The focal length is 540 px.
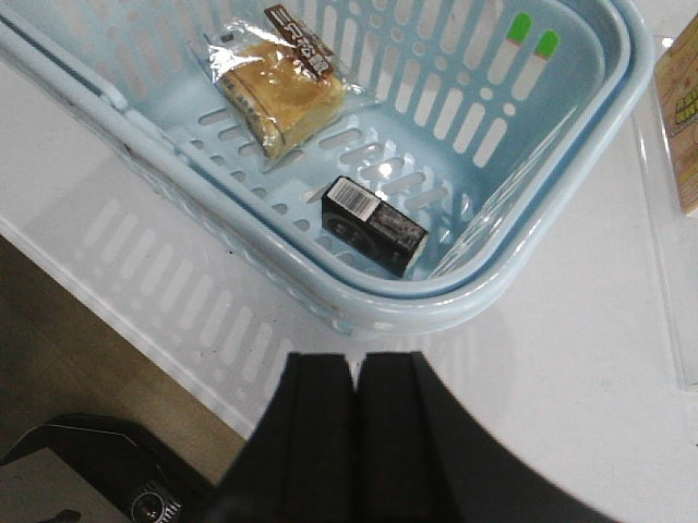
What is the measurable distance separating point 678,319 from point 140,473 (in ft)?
3.160

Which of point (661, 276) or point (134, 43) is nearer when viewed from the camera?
point (134, 43)

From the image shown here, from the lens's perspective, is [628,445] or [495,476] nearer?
[495,476]

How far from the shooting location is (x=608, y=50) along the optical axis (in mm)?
277

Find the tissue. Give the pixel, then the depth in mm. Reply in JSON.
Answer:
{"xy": [373, 226], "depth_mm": 353}

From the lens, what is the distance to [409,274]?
39.6 centimetres

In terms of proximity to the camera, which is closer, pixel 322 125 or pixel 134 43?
pixel 134 43

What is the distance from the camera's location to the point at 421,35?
0.365m

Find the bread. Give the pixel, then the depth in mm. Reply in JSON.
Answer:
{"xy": [281, 88], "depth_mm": 399}

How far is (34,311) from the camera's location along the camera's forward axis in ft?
3.818

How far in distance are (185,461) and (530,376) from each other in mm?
872

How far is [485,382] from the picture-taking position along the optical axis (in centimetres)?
38.0

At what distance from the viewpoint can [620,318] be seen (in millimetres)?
406

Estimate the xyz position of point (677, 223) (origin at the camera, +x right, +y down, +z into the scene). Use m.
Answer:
(0.271, -0.020, 0.442)

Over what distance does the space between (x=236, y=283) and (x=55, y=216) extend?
0.480 feet

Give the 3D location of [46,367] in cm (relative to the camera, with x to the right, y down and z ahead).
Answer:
(-61.7, 24.5, 111.8)

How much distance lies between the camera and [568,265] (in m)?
0.421

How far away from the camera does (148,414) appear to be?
1.091m

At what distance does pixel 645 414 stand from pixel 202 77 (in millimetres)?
428
